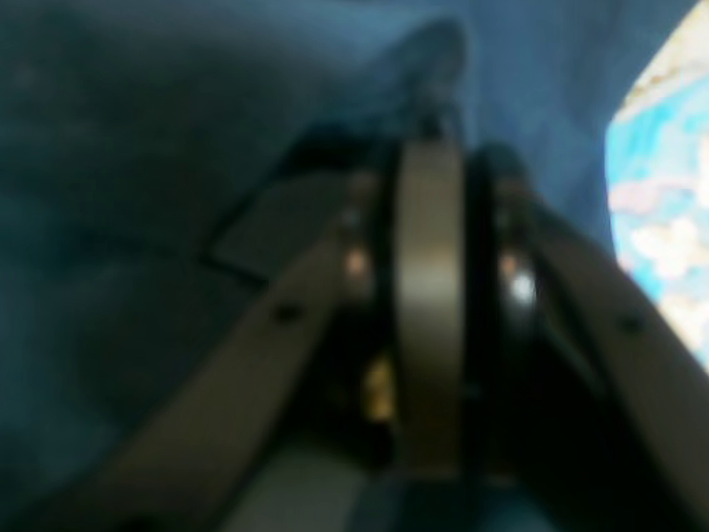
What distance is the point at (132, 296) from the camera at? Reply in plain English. Relative to the camera, the point at (132, 296) sits at a depth of 15.8 cm.
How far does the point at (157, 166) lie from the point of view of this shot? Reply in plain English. The point at (157, 166) lies at roughly 15.1 cm from the camera.
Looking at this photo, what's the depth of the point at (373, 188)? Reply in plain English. In this image, the depth of the point at (373, 188) is roughly 10.5 cm.
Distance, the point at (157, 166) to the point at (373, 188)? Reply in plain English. The actual distance between the point at (157, 166) and the point at (373, 188) is close to 6.1 cm.
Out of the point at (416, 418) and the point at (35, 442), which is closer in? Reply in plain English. From the camera's viewpoint, the closer of the point at (416, 418) and the point at (35, 442) is the point at (416, 418).
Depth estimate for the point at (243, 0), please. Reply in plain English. The point at (243, 0) lies at roughly 14.0 cm from the camera.
